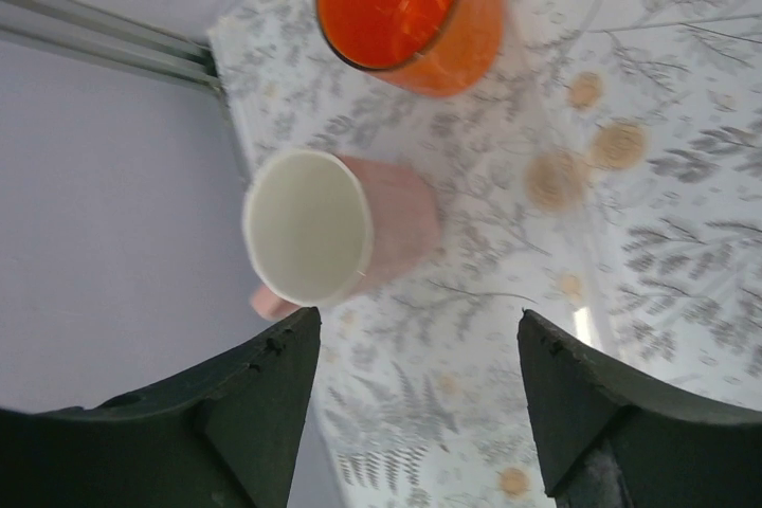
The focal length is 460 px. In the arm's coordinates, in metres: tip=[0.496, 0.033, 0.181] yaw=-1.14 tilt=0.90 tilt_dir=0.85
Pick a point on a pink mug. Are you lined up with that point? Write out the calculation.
Pink mug: at (341, 227)
Going straight down, the gripper lands at: (535, 270)
Offset right in the picture: about -0.079 m
Offset up in the picture: about 0.029 m
Picture right, in the arm's axes = (cos(yaw), sin(yaw)) = (cos(-1.14), sin(-1.14)) = (0.418, -0.909)
Picture up, in the arm's axes = (-sin(yaw), cos(yaw)) = (0.909, 0.418)
Move = offset right * picture right + offset up * picture up = -0.079 * (0.418, -0.909) + 0.029 * (0.909, 0.418) = (-0.007, 0.084) m
New position = tip + move = (0.496, 0.033) + (-0.007, 0.084) = (0.489, 0.117) m
Length of the move = sqrt((-0.007)^2 + 0.084^2) = 0.084 m
Lined up (within 0.02 m)? 0.084 >= 0.02, so no
